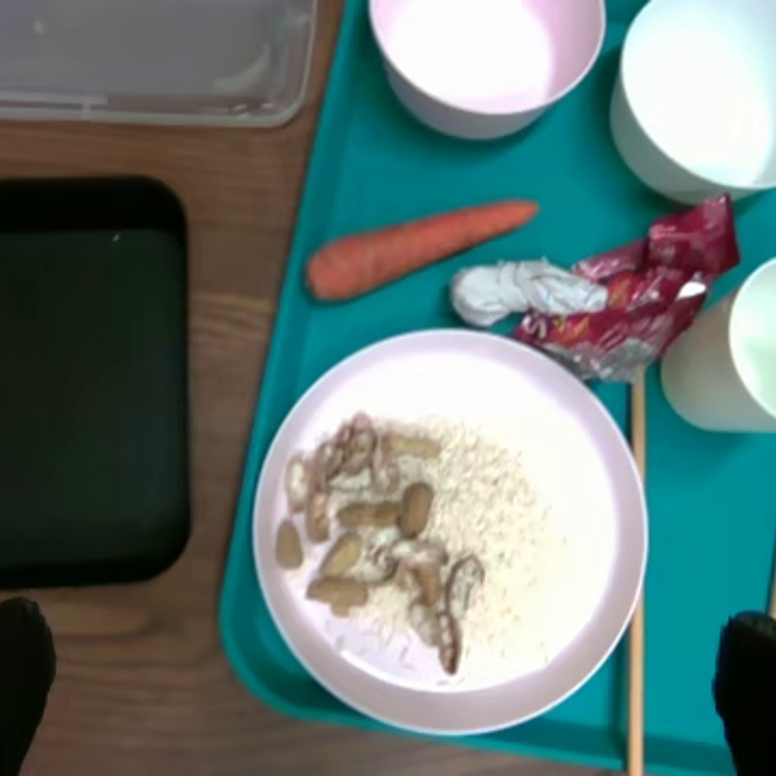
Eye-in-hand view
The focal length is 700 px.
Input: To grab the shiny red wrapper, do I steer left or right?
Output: right
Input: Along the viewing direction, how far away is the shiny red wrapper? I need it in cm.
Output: 35.6
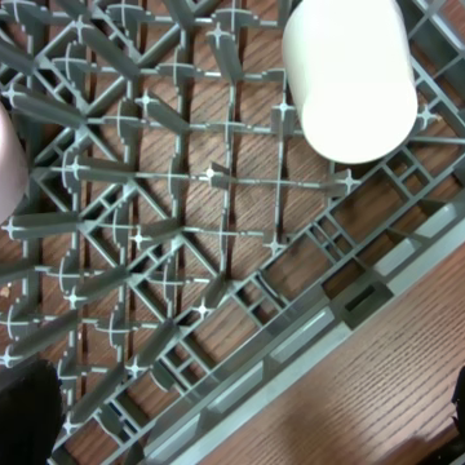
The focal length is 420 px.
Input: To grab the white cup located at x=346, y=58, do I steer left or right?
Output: right
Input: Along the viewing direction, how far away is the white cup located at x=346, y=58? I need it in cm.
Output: 20.1
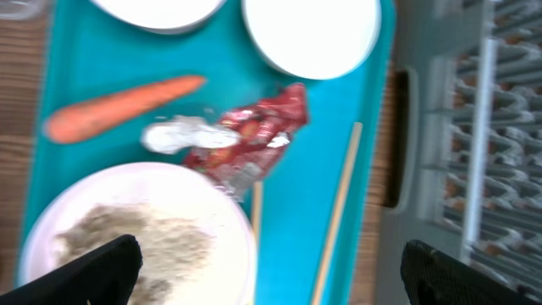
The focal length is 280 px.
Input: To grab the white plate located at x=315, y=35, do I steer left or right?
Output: right
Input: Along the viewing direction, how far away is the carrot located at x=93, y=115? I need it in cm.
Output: 21.6
